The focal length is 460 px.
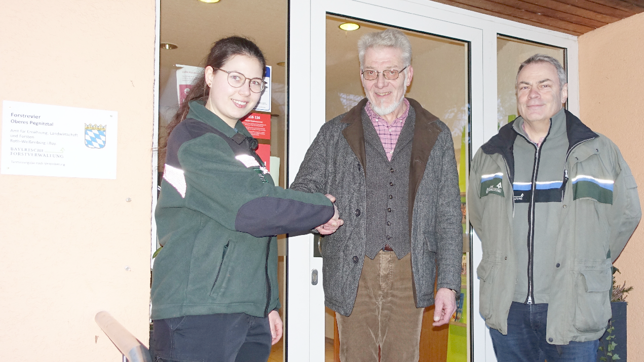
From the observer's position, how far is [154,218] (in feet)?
6.77

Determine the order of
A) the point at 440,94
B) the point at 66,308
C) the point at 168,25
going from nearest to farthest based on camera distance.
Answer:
the point at 66,308, the point at 168,25, the point at 440,94

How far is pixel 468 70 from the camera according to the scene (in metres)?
3.03

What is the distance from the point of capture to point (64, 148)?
1875 mm

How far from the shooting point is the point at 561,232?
2012 millimetres

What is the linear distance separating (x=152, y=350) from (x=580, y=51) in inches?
137

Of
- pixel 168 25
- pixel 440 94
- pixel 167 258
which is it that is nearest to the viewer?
pixel 167 258

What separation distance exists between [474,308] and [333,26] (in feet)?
6.34

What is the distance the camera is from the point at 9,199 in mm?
1761

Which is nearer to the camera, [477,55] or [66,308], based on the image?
[66,308]

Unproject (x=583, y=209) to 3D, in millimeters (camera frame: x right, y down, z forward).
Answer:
(1141, 124, 2021)

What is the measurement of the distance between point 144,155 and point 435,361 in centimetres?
198

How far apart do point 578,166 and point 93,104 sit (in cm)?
211

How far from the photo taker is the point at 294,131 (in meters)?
2.43

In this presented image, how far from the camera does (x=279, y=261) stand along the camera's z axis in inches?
92.7

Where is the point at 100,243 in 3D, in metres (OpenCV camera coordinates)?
(-0.91, 0.26, 1.91)

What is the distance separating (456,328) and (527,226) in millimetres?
1149

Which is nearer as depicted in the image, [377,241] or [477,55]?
[377,241]

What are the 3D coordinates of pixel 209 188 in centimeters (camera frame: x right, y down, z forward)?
(-33, 2, 137)

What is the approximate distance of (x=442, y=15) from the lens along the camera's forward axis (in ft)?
9.57

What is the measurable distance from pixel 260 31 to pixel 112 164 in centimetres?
101

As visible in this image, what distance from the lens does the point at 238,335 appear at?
1.42 meters

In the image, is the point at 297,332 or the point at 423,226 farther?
the point at 297,332
